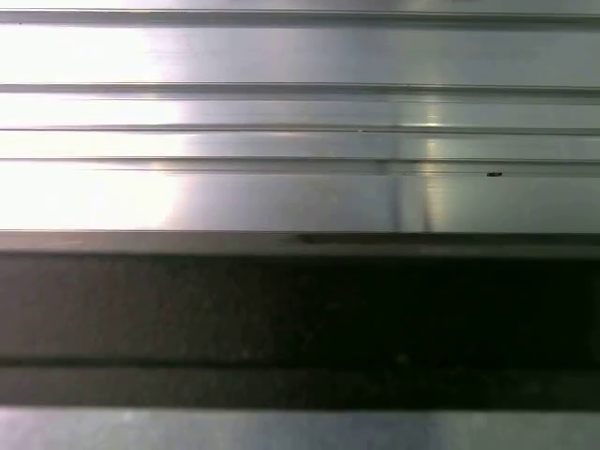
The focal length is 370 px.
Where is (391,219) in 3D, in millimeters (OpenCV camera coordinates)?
(52, -5, 207)

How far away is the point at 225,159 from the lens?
207mm

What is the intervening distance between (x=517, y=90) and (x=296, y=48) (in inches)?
4.91

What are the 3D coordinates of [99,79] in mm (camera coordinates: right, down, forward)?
(-110, -83, 204)

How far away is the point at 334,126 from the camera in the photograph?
207 millimetres

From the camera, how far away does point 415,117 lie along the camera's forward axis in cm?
20.7

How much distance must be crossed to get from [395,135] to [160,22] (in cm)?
14.3

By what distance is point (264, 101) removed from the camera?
0.206 meters

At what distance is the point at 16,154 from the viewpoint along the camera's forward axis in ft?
0.678

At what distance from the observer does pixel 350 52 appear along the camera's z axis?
8.02 inches

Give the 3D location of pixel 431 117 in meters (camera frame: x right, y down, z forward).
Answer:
(0.075, -0.062, 0.207)

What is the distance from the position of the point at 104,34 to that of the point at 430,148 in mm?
191

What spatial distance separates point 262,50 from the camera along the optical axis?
0.667ft

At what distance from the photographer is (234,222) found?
0.677 feet

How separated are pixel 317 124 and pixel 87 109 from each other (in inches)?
5.05

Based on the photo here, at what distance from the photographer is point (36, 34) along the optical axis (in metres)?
0.202

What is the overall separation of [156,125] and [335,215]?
111 millimetres

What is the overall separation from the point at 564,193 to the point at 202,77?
0.695 feet
